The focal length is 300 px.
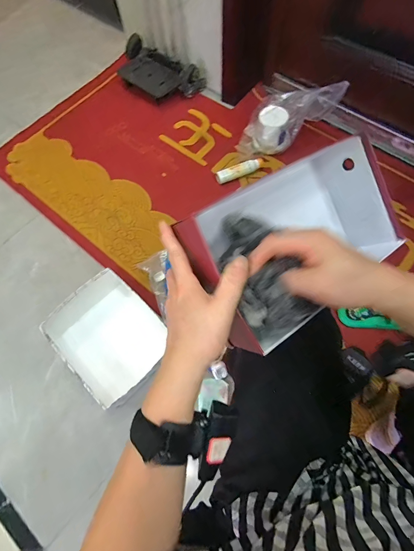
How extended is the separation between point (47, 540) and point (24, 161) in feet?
4.03

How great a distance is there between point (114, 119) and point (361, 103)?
98.5cm

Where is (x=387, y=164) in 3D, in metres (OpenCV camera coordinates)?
(0.699, -0.429, 1.147)

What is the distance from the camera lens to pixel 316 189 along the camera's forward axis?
491 mm

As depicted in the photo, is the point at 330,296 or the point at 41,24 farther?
the point at 41,24

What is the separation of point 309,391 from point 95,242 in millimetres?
838

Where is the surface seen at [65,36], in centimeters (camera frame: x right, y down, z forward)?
(-71.8, -121.2, 150.0)

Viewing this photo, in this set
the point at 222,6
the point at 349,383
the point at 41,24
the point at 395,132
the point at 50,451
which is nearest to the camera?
the point at 349,383

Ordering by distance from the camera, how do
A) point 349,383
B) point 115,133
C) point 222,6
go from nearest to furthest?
point 349,383
point 222,6
point 115,133

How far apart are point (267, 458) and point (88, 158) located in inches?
47.70

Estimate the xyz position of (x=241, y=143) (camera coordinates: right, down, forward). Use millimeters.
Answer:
(135, -523, 1174)

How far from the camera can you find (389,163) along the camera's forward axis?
3.752ft

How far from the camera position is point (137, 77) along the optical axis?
1258mm

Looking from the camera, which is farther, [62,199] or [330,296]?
[62,199]

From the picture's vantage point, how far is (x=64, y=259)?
1.04 m

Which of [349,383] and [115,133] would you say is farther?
[115,133]

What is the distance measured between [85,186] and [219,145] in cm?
54.3

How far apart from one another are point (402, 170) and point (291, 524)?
1.25 m

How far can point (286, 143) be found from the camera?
112.2 centimetres

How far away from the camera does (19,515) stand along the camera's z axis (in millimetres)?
725

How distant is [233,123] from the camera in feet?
3.98

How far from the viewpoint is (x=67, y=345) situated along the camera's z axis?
2.707ft

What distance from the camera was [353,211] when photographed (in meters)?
0.47
